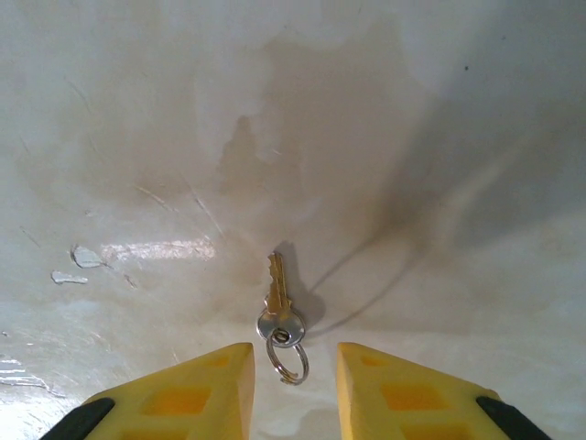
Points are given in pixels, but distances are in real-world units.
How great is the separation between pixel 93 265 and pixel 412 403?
8.8 cm

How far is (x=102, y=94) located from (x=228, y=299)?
0.06 metres

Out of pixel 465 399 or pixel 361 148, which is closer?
pixel 465 399

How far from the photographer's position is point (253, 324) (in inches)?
4.12

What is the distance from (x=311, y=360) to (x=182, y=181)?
6.4cm

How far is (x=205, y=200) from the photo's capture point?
0.09m

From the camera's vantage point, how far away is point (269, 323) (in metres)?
0.10

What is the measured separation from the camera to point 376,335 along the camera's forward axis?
4.06 inches

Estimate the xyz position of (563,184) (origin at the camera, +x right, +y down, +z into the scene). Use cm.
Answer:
(6.3, -0.9, 8.4)

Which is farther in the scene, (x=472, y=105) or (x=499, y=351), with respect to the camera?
(x=499, y=351)

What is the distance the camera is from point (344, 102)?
8.0 centimetres

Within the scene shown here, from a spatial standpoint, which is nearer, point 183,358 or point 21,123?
point 21,123

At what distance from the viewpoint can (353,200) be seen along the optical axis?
8.8 centimetres

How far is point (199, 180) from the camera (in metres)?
0.09

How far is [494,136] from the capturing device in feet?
0.26

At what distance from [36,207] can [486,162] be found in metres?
0.11

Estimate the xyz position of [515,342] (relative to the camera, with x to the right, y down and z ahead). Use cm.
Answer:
(6.3, 3.4, 10.1)

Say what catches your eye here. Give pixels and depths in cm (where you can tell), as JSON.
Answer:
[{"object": "worktop", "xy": [137, 137], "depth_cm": 8.6}, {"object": "thin wire ring", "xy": [290, 360]}, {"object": "key", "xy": [276, 298], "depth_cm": 9.9}]
